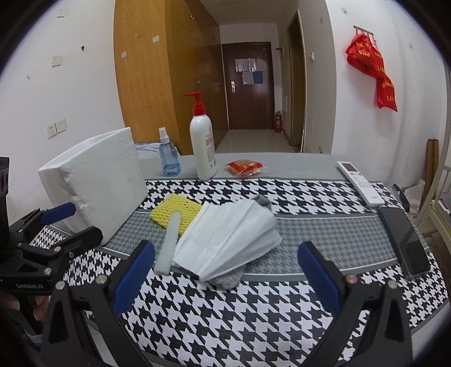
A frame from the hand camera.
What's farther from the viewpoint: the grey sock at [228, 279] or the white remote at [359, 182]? That's the white remote.
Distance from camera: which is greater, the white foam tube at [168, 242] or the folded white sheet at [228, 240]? It's the white foam tube.
